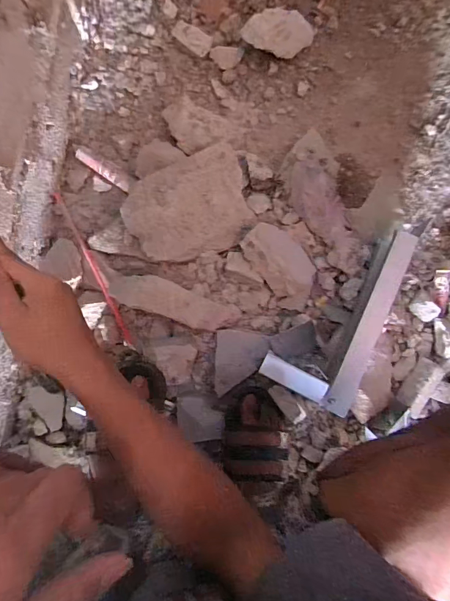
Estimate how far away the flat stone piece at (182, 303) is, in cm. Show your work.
Edge pixels: (111, 281), (236, 322)
True span ≈ 20.0 cm
Span in pixels = √((236 − 111)² + (322 − 281)²) = 132 px
Focal length ≈ 390 px
Depth = focal length × true span / span in pixels = 390 × 20.0 / 132 = 59.1 cm
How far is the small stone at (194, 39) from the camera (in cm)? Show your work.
Edge pixels: (173, 27), (209, 51)
True span ≈ 7.0 cm
Span in pixels = √((209 − 173)² + (51 − 27)²) = 43 px
Depth = focal length × true span / span in pixels = 390 × 7.0 / 43 = 63.5 cm
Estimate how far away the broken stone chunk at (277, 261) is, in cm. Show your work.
Edge pixels: (249, 230), (305, 304)
True span ≈ 14.8 cm
Span in pixels = √((305 − 249)² + (304 − 230)²) = 93 px
Depth = focal length × true span / span in pixels = 390 × 14.8 / 93 = 62.1 cm
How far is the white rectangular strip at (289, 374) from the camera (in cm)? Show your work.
Edge pixels: (262, 361), (325, 396)
True span ≈ 10.8 cm
Span in pixels = √((325 − 262)² + (396 − 361)²) = 72 px
Depth = focal length × true span / span in pixels = 390 × 10.8 / 72 = 58.5 cm
